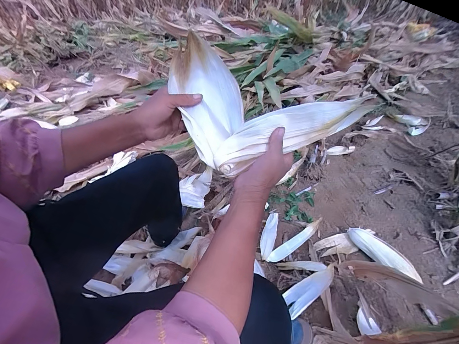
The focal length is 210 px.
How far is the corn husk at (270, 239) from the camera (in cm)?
80.4
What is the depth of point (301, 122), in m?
0.24
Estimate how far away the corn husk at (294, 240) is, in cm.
76.3
